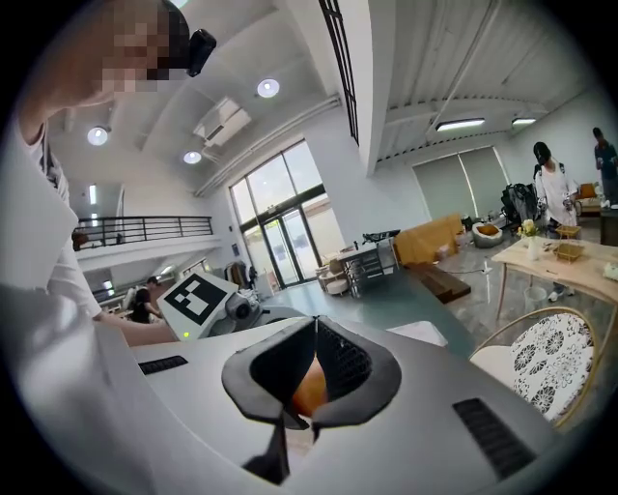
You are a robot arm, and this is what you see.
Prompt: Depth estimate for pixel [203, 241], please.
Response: 4.366 m

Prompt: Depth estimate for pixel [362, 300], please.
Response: 2.233 m

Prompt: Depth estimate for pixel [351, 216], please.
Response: 3.660 m

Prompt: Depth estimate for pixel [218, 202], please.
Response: 4.735 m

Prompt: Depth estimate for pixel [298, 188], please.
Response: 4.202 m

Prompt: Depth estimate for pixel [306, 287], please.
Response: 4.061 m

